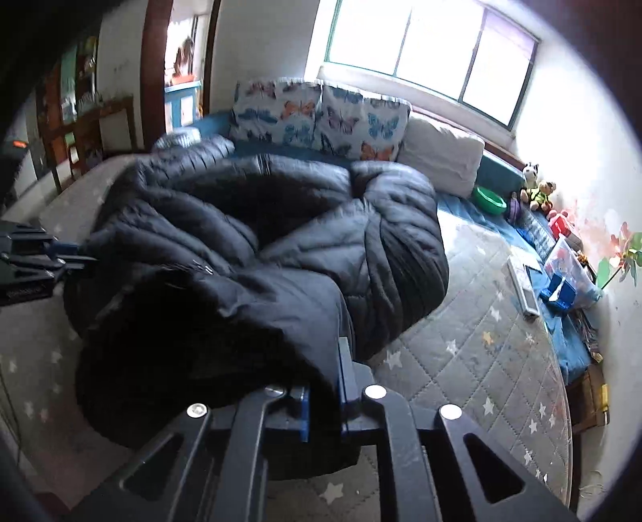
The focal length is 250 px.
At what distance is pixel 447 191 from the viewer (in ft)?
4.613

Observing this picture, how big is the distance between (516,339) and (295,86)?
5.442 feet

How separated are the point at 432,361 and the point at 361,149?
1446 millimetres

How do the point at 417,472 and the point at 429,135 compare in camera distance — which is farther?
the point at 429,135

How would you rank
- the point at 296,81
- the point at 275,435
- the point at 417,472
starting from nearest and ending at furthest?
the point at 417,472
the point at 275,435
the point at 296,81

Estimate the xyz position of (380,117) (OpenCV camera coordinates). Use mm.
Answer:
(357, -972, 1243)

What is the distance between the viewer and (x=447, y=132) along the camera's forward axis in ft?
4.032

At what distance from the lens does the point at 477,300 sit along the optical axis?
0.305 m

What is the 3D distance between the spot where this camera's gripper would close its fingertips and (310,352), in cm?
3.4

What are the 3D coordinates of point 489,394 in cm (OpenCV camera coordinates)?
(18.9, 13.1, 20.8)

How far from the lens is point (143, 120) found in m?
1.529

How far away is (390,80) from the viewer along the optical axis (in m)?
1.587

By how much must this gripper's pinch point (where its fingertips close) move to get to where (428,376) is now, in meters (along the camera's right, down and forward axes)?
(0.106, 0.063, 0.088)

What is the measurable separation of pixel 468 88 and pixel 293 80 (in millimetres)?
1713

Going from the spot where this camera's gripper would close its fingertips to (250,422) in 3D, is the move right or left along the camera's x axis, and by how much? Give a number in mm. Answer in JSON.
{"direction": "left", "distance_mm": 22}

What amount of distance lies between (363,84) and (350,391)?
2.360m

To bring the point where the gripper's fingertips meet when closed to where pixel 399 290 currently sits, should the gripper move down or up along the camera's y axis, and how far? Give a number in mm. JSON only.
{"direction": "up", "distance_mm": 26}

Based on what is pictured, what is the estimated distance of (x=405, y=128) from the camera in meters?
1.272

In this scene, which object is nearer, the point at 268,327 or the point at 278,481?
the point at 268,327

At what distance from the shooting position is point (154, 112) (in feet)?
5.121

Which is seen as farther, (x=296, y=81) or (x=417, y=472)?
(x=296, y=81)

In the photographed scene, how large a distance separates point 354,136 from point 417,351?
1.448 meters

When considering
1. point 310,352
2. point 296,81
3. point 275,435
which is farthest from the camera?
point 296,81

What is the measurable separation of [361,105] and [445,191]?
76.8cm

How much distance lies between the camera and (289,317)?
0.105m

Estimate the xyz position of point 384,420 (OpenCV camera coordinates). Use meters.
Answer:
(0.019, 0.043, 0.064)

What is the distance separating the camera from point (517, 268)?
36.6 centimetres
